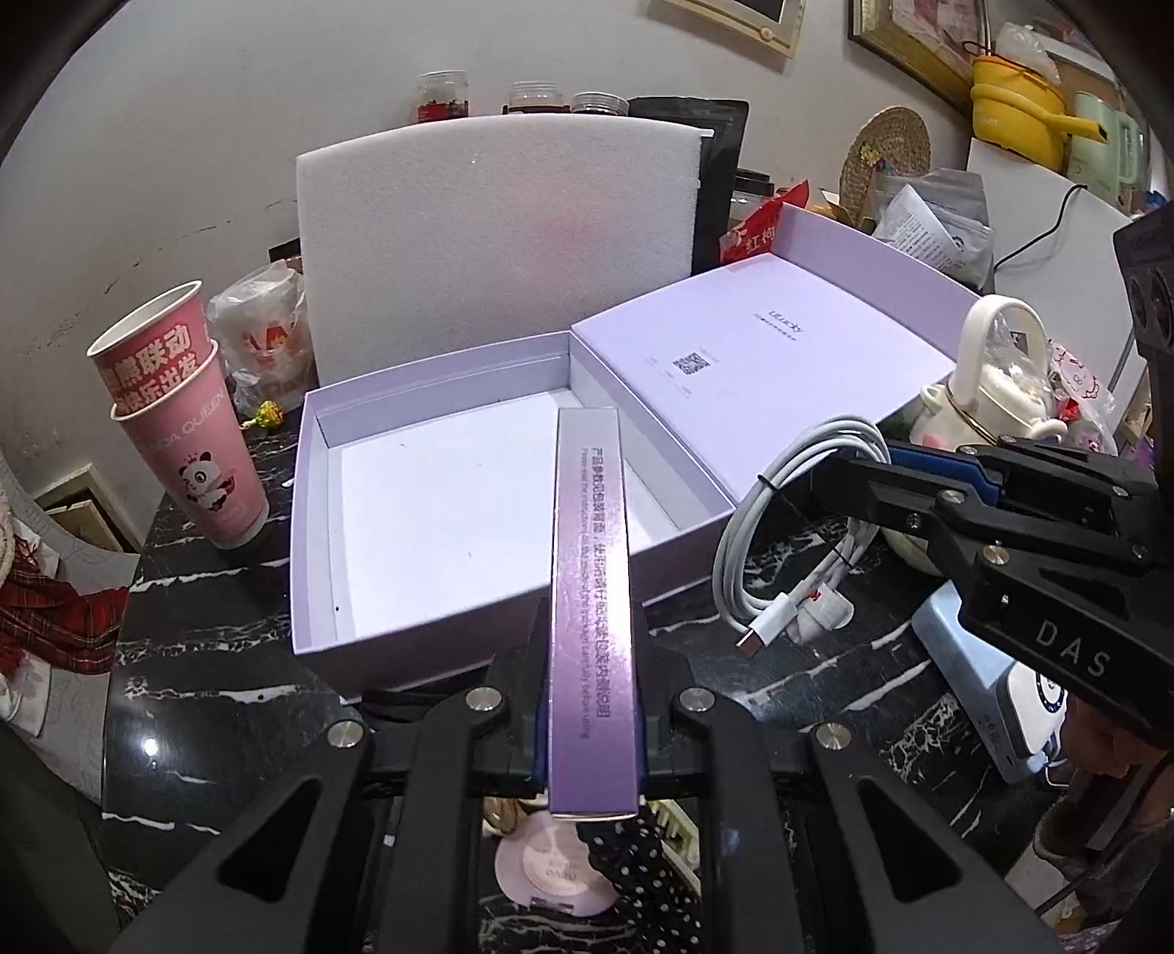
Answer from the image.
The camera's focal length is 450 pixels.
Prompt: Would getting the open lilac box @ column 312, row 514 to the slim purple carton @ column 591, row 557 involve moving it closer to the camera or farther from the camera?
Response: closer

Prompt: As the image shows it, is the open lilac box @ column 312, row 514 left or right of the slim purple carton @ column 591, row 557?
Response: left

